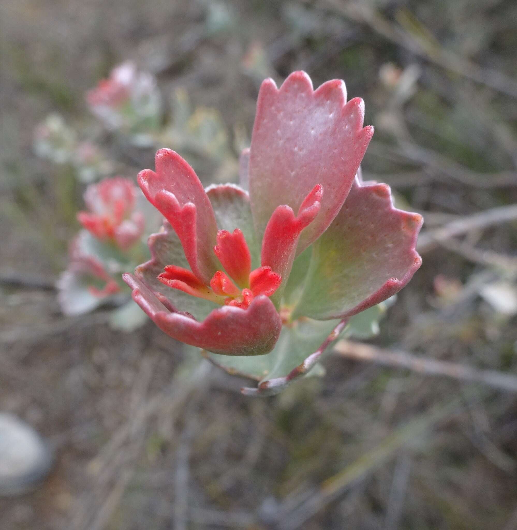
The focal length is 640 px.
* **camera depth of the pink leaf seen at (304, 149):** 15.4cm
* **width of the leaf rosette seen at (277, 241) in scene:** 7.2cm
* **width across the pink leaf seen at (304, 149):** 2.7cm
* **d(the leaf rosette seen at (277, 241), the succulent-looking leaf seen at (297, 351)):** 3.4cm
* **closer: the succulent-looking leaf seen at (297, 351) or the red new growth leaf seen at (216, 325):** The red new growth leaf
